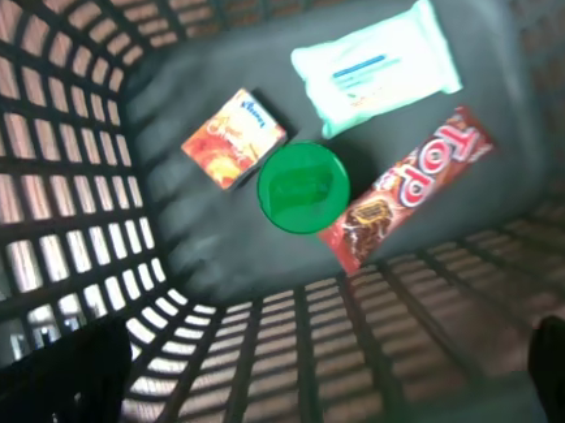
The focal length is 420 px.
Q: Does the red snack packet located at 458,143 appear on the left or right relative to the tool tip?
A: Hmm, right.
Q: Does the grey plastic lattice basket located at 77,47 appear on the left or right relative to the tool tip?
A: Hmm, left.
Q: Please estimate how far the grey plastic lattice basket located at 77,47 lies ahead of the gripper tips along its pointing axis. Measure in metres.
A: Still 0.234 m.
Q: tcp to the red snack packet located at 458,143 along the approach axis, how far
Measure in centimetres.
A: Around 28.3 cm to go.
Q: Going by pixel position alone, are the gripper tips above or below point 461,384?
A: In the 2D image, the gripper tips are above point 461,384.
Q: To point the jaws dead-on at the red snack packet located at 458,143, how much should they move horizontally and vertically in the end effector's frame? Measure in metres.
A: The gripper should go 0.117 m to the right and 0.056 m down.
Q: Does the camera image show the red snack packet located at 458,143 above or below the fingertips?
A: The red snack packet located at 458,143 appears above the fingertips in the camera image.
